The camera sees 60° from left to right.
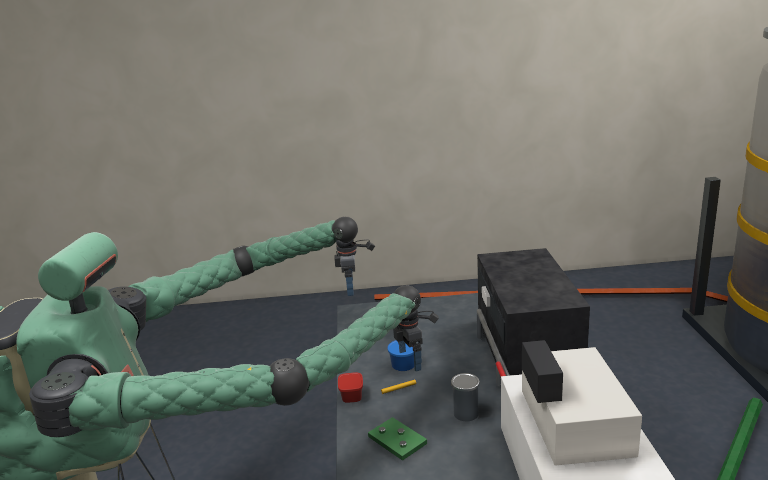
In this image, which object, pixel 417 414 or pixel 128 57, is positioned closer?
pixel 417 414

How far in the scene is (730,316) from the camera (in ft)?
11.97

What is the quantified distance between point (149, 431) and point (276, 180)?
1.81m

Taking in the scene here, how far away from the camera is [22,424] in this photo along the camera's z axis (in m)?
1.72

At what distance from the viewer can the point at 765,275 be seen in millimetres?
3301

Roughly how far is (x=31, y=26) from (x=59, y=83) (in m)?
0.36

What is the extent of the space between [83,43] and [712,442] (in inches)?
162.51

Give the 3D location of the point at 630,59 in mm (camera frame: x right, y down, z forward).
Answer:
(1611, -1180, 4325)

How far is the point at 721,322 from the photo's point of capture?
3.94 meters

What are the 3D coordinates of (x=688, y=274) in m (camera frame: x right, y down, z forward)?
(2.153, 0.244, 4.679)

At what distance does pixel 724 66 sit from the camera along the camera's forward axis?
438.1 cm

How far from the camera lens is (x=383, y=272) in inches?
188.26

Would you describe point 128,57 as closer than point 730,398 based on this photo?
No

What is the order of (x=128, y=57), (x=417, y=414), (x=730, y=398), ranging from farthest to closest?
(x=128, y=57), (x=730, y=398), (x=417, y=414)

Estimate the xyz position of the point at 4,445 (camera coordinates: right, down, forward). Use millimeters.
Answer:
(-979, 530, 1707)

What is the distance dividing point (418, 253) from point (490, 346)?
7.897 feet

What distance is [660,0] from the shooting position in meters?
4.20

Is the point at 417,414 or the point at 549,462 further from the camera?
the point at 417,414

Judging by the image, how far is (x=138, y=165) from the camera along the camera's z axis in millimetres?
4380

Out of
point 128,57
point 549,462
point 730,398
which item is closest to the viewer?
point 549,462

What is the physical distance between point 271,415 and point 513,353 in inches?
71.67

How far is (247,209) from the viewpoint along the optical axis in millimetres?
4540

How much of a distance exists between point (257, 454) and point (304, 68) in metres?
2.36
